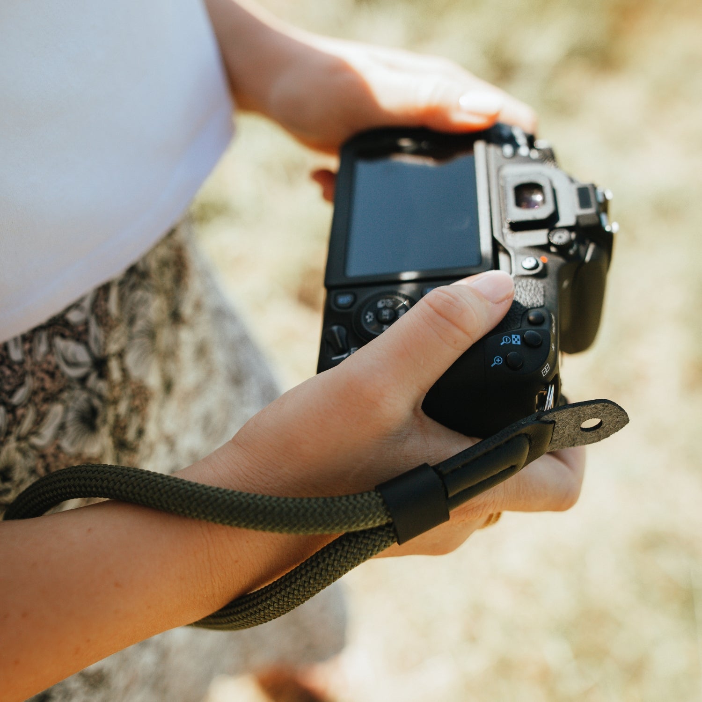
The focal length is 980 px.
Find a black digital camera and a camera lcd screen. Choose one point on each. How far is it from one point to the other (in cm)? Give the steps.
Black digital camera: pixel (463, 236), depth ~ 31.3 cm
Camera lcd screen: pixel (413, 215), depth ~ 32.6 cm
Difference in the image plane ~ 1.7 cm
Depth difference = 32.6 - 31.3 = 1.3 cm
Total distance = sqrt(difference in the image plane**2 + depth difference**2) = sqrt(1.7**2 + 1.3**2) = 2.1 cm
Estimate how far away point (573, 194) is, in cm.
31.9
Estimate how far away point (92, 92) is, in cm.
27.7
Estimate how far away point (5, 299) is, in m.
0.26
